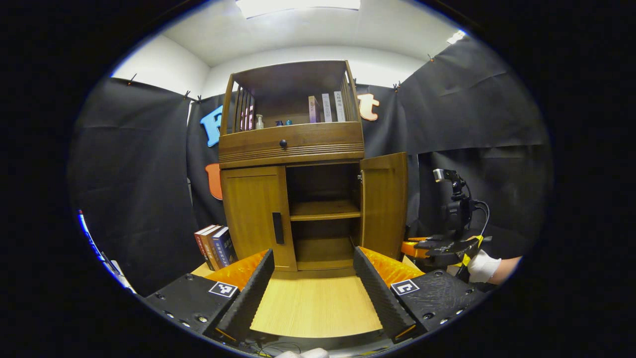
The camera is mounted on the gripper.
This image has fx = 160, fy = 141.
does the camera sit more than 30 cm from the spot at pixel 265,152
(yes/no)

yes

